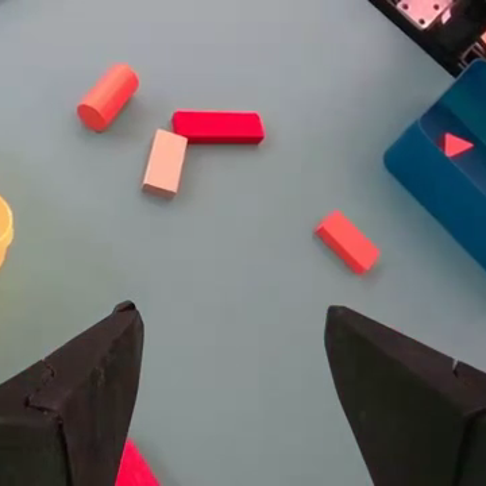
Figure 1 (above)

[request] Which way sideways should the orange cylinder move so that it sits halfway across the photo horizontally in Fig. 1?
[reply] right
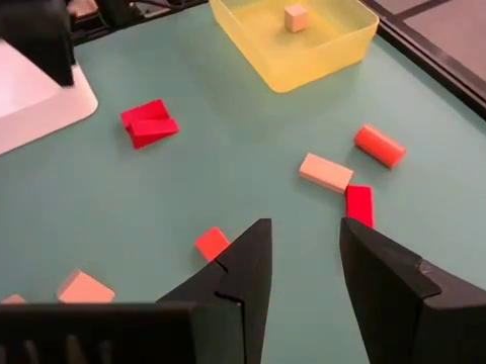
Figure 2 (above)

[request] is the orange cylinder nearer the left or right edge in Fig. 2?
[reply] right
